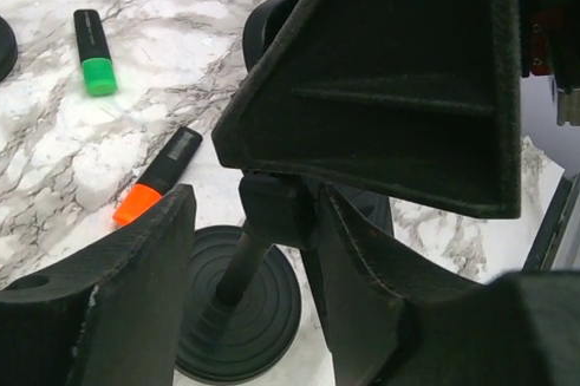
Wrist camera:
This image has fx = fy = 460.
To shove the green marker at (96, 60) toward the middle of the image, which side of it do you press on, right or left? left
If the gripper swept sideways toward the orange marker at (174, 157), which of its sides, right or left, would the gripper reach last, as seen from the camera? left
